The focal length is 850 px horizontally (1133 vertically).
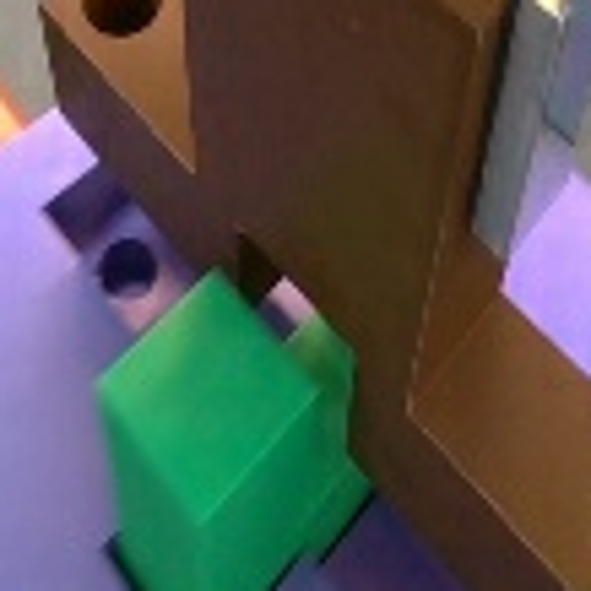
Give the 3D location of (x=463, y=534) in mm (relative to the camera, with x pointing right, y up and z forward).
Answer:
(34, -36, 173)

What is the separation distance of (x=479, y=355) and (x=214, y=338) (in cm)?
5.4

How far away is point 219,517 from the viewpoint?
0.154 metres

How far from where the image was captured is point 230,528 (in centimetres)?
16.2

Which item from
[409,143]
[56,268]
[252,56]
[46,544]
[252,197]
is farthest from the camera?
[56,268]

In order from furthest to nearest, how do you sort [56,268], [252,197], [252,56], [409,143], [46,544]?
1. [56,268]
2. [46,544]
3. [252,197]
4. [252,56]
5. [409,143]

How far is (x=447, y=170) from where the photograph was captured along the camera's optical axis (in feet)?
0.407

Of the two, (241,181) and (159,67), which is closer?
(241,181)

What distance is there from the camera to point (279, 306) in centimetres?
24.0

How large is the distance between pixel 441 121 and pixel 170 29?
11.2cm

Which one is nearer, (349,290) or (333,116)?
(333,116)

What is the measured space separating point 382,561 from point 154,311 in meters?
0.087

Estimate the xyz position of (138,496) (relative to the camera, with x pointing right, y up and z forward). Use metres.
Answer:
(-0.031, -0.030, 0.170)

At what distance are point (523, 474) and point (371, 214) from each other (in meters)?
0.050

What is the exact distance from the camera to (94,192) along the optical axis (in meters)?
0.263

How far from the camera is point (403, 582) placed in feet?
0.746

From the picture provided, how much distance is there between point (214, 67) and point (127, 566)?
0.097 m

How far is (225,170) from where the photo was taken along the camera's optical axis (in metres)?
0.178

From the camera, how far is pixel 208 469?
0.506ft

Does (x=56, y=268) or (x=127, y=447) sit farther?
(x=56, y=268)

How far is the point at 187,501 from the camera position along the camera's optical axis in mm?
151

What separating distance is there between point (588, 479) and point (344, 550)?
8.3 centimetres

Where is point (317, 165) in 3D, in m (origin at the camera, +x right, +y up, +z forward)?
(0.004, 0.017, 0.150)
